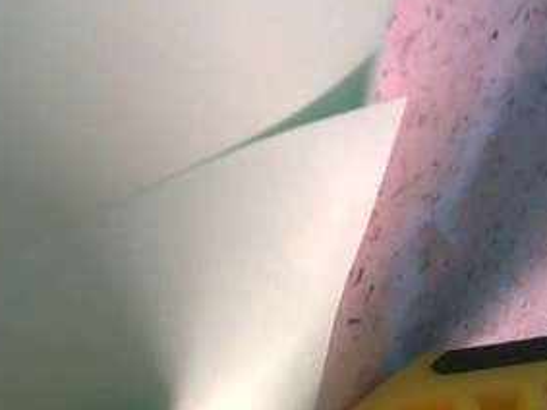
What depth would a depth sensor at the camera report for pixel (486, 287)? About 6.9 inches from the camera.
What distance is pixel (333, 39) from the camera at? 3.3 inches.
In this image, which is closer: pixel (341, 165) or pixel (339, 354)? Pixel (341, 165) is closest.
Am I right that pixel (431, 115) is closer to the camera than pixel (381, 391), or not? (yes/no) Yes
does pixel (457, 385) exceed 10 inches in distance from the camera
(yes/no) No
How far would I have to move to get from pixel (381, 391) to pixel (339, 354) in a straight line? ~0.9 inches
